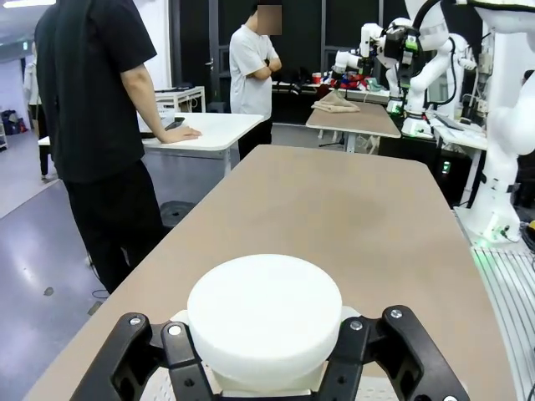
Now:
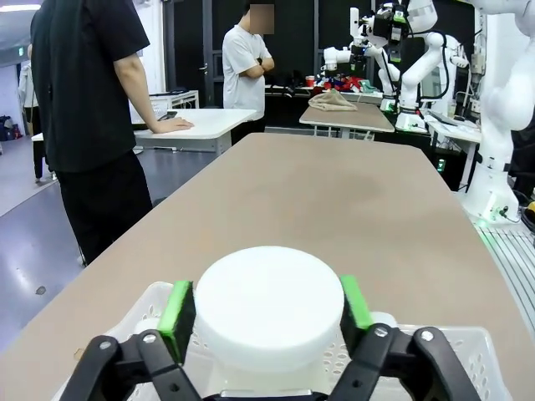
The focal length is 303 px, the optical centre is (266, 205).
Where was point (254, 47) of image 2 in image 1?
[261, 48]
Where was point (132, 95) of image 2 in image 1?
[140, 106]
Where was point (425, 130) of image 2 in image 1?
[431, 136]
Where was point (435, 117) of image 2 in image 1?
[441, 121]
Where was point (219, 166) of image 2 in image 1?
[228, 186]
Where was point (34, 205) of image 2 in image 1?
[40, 203]
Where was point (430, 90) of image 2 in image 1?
[437, 93]
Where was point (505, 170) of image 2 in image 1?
[508, 190]
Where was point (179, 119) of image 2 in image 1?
[187, 129]
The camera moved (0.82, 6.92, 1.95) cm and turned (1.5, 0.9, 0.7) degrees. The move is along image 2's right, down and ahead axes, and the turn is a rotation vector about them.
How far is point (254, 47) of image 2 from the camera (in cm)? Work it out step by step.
Same point in image 1: (261, 48)
Lens distortion: too large to triangulate
Depth ≈ 197.2 cm
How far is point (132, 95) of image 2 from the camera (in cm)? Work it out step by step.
Same point in image 1: (140, 106)
Lens distortion: too large to triangulate
Depth ≈ 95.0 cm
